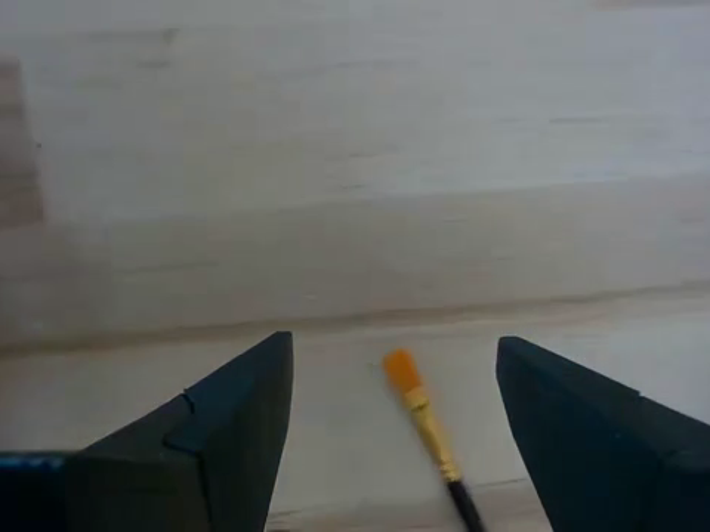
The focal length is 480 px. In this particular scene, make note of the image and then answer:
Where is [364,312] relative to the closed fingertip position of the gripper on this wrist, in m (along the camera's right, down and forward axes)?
(-0.007, -0.008, 0.019)

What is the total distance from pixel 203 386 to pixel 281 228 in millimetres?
53

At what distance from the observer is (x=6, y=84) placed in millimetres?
110

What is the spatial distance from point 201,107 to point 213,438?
82 mm

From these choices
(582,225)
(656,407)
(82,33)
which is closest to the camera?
(656,407)

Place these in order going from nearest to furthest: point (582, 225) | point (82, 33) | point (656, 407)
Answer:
point (656, 407) → point (82, 33) → point (582, 225)

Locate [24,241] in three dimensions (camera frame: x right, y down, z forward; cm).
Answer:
(-8.1, -0.6, 11.6)

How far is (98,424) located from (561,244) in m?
0.134

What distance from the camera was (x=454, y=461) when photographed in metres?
0.139

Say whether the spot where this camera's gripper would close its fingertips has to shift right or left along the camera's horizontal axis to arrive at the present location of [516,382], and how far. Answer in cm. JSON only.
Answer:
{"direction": "right", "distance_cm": 2.3}

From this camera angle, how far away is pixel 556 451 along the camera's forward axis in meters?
0.081

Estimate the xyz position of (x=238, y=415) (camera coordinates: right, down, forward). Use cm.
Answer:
(-1.7, 2.2, 7.1)

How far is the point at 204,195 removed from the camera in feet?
0.389

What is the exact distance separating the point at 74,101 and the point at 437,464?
5.30 inches

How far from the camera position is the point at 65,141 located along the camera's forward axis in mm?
113

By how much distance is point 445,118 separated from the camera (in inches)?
4.77

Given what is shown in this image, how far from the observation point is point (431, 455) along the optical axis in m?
0.138

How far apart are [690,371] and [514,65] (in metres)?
0.104

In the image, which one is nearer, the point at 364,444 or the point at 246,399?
the point at 246,399

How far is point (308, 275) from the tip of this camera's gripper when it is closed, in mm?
32

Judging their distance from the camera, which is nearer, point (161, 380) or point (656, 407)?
point (656, 407)

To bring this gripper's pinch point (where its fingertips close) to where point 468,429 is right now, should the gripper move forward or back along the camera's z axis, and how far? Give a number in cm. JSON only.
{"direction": "forward", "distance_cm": 2.8}

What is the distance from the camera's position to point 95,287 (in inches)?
4.72

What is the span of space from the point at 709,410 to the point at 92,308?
0.180 meters

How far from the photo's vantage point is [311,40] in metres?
0.115

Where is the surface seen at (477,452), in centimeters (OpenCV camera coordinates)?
(3.6, 5.5, 13.9)
